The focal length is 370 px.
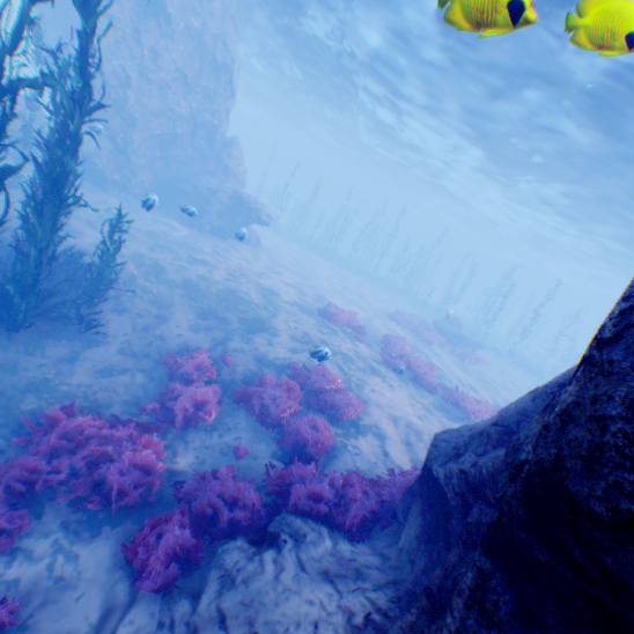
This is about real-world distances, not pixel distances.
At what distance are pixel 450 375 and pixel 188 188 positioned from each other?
1836 cm

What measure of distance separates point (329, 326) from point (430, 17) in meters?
13.0

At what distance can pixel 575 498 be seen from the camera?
1.85m

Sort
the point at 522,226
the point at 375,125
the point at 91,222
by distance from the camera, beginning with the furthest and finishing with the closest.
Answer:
1. the point at 522,226
2. the point at 375,125
3. the point at 91,222

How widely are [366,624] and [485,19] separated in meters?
5.53

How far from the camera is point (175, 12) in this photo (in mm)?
19421

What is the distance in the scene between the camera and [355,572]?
15.2 ft

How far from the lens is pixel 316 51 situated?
79.8ft

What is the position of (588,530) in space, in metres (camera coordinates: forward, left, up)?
(1.72, -1.32, -1.04)

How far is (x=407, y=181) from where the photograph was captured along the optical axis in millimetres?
50264

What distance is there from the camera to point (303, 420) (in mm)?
8296

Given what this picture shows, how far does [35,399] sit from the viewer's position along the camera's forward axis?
738 cm

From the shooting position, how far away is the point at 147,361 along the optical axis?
9660 millimetres

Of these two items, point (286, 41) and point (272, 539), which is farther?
point (286, 41)

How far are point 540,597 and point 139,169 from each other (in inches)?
937

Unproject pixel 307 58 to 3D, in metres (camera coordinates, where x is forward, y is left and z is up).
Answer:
(26.26, 0.65, 17.64)

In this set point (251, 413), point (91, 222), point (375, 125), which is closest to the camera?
point (251, 413)

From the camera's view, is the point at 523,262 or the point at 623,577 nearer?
the point at 623,577

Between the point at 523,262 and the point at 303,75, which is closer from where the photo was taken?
the point at 303,75

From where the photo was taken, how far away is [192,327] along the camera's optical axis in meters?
11.5

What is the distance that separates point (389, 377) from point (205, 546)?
9357mm

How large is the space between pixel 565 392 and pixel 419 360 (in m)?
13.4

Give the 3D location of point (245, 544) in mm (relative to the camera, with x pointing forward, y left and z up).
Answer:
(5171, 1015, -3266)
